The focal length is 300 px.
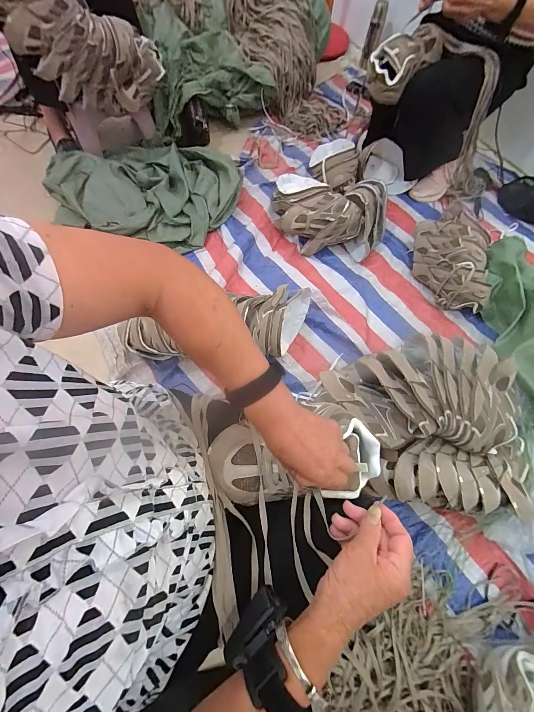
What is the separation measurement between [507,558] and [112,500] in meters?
0.943

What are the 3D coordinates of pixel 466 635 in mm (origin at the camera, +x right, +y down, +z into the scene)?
(439, 614, 649)

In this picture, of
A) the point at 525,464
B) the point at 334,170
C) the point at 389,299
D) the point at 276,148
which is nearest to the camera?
the point at 525,464

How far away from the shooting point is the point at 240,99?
1274 mm

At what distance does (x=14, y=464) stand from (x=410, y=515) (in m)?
0.849

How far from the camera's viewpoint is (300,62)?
122.5 centimetres

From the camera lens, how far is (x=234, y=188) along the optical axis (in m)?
1.069

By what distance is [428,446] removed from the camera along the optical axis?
68.5cm

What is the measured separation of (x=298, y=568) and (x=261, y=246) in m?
0.952

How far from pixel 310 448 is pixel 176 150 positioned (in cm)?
129.6

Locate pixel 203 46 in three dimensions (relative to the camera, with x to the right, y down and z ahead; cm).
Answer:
(-24.8, -120.2, 114.9)

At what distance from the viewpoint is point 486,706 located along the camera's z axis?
55.1 centimetres

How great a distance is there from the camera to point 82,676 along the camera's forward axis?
0.181 metres

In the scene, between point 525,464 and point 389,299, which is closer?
point 525,464

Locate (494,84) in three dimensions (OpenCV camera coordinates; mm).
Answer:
(735, -876, 956)

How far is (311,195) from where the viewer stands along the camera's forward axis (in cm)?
99.6

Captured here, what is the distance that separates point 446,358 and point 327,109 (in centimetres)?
137.7

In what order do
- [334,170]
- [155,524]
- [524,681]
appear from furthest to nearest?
[334,170]
[524,681]
[155,524]

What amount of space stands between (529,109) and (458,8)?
0.820 m

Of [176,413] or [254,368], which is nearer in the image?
[254,368]

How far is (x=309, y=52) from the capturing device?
1.195 m

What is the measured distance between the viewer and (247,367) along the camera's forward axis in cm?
30.8

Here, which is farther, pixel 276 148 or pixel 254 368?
pixel 276 148
